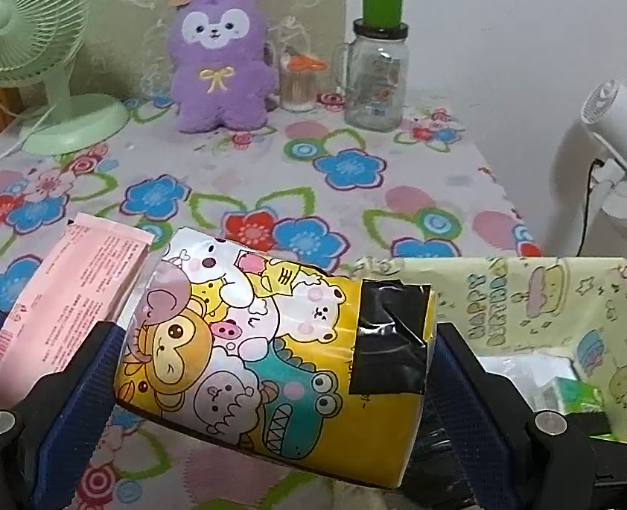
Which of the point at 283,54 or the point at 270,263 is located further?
the point at 283,54

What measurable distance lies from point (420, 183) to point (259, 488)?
14.36 inches

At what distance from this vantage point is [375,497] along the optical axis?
158mm

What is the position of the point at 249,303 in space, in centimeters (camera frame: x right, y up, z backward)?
(-1.5, -1.2, -11.1)

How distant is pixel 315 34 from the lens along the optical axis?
63.7cm

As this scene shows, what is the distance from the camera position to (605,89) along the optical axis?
59.4 centimetres

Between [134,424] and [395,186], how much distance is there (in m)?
0.354

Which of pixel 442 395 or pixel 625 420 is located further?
pixel 625 420

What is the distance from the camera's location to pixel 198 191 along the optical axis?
1.556ft

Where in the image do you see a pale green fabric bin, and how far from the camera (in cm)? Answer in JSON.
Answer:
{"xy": [613, 317], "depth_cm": 26.1}

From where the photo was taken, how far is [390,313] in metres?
0.110

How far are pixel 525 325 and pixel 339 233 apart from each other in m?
0.199

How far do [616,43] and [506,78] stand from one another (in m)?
0.248

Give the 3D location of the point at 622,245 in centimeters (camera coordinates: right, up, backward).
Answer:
(78.0, 0.2, -96.9)

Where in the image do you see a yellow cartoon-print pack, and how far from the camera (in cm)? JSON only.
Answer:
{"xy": [271, 361], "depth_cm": 10.4}

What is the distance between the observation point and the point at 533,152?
0.787 m

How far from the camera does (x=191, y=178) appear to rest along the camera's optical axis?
1.621ft

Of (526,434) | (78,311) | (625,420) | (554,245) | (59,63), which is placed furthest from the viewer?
(554,245)

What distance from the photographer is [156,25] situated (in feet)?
1.983
